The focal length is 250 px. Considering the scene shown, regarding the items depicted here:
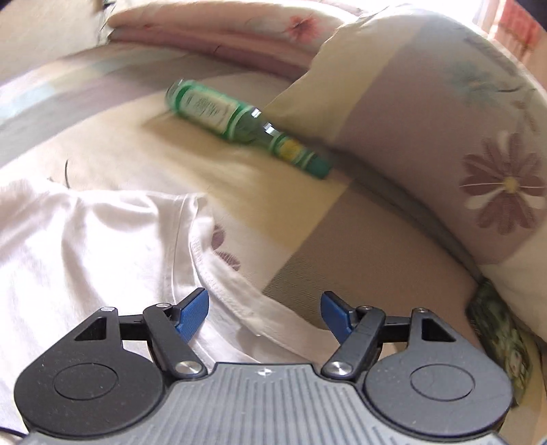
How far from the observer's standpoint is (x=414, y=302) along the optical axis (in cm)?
19.3

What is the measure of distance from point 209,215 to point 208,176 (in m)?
0.054

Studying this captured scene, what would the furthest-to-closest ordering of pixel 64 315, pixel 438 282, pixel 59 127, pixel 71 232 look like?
pixel 59 127, pixel 438 282, pixel 71 232, pixel 64 315

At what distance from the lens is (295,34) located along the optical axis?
39.4 centimetres

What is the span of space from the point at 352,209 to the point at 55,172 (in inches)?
13.22

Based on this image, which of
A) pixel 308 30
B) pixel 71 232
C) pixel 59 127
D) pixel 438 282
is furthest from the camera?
pixel 308 30

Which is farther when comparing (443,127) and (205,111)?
(205,111)

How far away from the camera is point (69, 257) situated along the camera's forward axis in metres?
0.157

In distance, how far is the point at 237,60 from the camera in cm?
53.8

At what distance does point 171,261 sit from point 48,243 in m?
0.118

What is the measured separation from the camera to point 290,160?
277 mm

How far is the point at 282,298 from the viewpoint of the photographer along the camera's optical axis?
17.6cm

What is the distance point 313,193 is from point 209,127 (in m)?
0.156

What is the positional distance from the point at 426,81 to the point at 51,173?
1.376ft

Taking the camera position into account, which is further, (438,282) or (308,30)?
(308,30)

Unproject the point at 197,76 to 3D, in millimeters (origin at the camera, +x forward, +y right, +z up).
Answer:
(438, -138, 325)

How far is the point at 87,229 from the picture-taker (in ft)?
0.571

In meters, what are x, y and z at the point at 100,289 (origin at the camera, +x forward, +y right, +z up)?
(0.150, -0.116, -0.038)

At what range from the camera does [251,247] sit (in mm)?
200

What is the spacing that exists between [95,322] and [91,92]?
1.638ft

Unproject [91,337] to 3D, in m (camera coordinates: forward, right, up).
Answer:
(0.066, -0.058, -0.035)

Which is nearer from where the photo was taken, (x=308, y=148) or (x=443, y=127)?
(x=443, y=127)

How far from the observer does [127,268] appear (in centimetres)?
16.5
